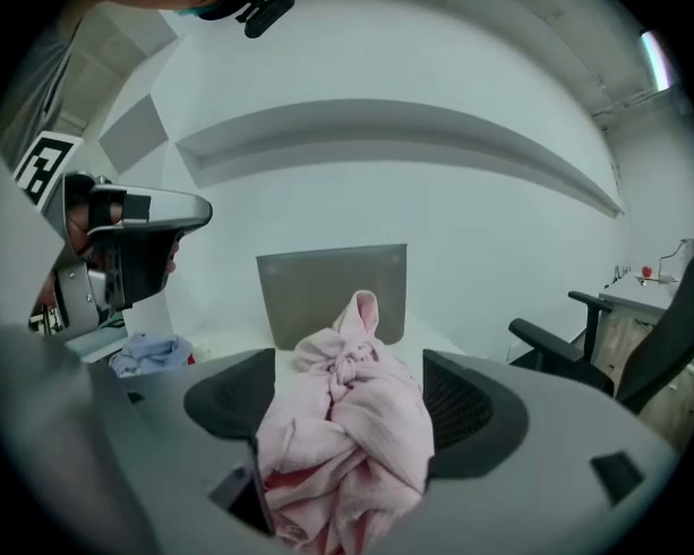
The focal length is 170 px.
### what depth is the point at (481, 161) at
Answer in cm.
57.1 centimetres

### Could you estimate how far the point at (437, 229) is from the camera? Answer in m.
0.601 metres

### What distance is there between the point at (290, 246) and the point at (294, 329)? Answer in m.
0.314 metres

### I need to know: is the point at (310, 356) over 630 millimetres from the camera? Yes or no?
no

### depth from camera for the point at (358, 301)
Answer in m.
0.289 metres

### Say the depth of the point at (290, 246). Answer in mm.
581 millimetres

